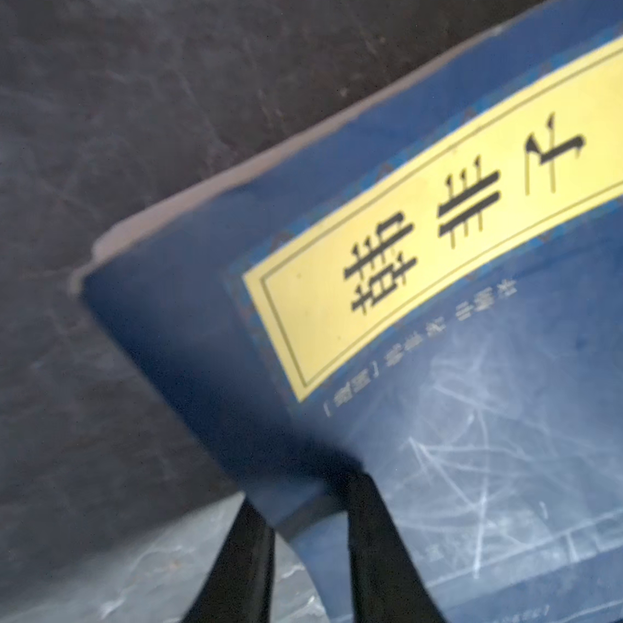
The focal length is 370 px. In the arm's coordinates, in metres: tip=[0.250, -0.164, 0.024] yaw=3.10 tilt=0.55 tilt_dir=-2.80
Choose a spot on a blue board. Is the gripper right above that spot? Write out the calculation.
Blue board: pixel (584, 421)
Where the gripper would land: (301, 503)
Error right in the picture ~ 0.064 m
Error up in the picture ~ 0.020 m
Picture right, in the arm's axes = (cos(yaw), sin(yaw)) = (cos(3.10), sin(3.10)) = (-0.999, 0.042)
Picture up, in the arm's axes = (-sin(yaw), cos(yaw)) = (-0.042, -0.999)
Move = error right * picture right + error up * picture up = 0.064 * (-0.999, 0.042) + 0.020 * (-0.042, -0.999) = (-0.065, -0.017) m
Target = tip + move = (0.250, -0.164) + (-0.065, -0.017) = (0.185, -0.181) m
Distance to move = sqrt((-0.065)**2 + (-0.017)**2) = 0.067 m
Lined up (within 0.02 m)? 0.067 >= 0.02, so no
